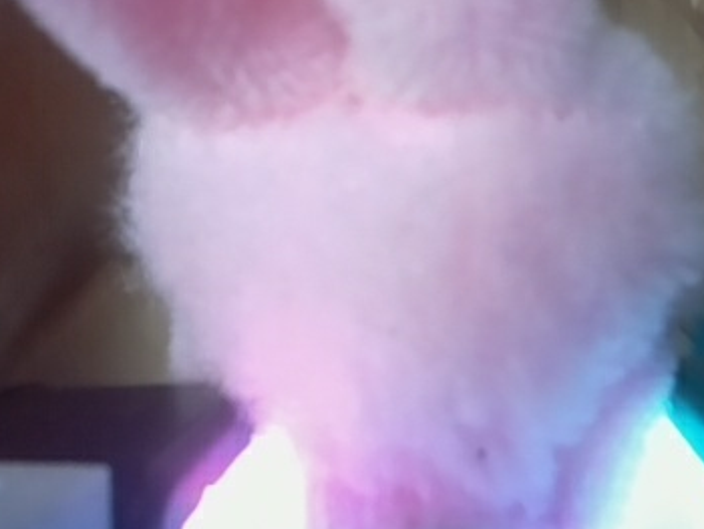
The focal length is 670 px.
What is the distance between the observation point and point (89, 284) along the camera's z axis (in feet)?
0.692

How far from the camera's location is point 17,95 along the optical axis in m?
0.173

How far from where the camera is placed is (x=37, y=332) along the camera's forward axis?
0.218 meters

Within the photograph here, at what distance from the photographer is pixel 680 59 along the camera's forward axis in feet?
0.538

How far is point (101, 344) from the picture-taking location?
8.41 inches

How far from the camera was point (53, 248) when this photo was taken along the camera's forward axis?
0.691 ft

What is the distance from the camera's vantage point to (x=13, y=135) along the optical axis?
18.0cm

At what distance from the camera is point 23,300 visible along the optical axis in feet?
0.706
